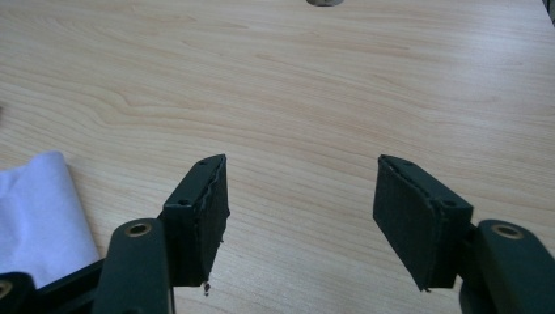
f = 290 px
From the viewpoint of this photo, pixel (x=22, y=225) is 15.8 cm away.
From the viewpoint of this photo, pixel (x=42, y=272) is 14.2 cm away.
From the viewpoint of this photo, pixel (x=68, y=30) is 34.4 cm away.
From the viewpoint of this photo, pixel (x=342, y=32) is 30.8 cm away.
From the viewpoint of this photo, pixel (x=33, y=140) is 22.0 cm away.
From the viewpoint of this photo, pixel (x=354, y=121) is 21.6 cm away.
